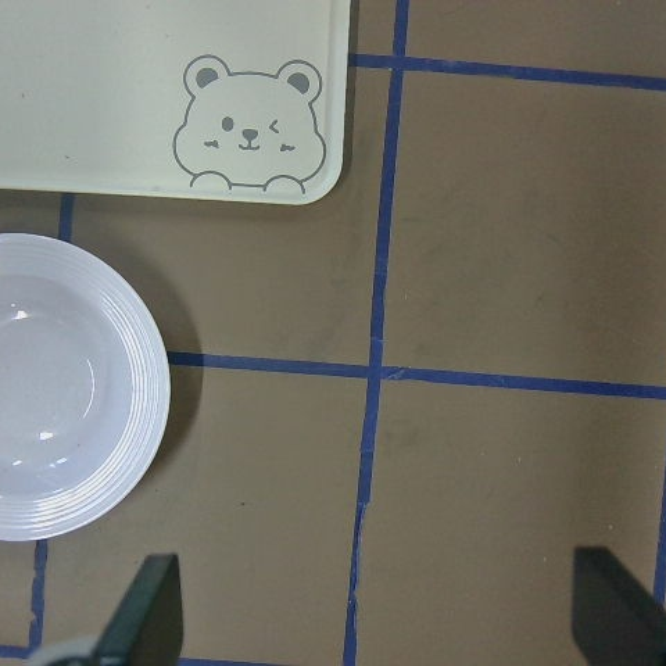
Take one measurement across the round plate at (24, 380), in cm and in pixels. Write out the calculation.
Actual size ≈ 22.4 cm
Opposite edges: (24, 235), (24, 539)
Size in the image = 539 − 235 = 304 px
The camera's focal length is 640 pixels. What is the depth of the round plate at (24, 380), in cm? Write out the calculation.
Distance from the camera = focal length × actual size / size in the image = 640 × 22.4 / 304 = 47.2 cm
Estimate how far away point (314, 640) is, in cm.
50.5
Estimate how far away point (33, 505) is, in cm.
47.8
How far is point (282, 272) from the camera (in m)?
0.499
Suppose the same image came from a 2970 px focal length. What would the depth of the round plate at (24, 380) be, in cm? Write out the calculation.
Distance from the camera = focal length × actual size / size in the image = 2970 × 22.4 / 304 = 218.8 cm
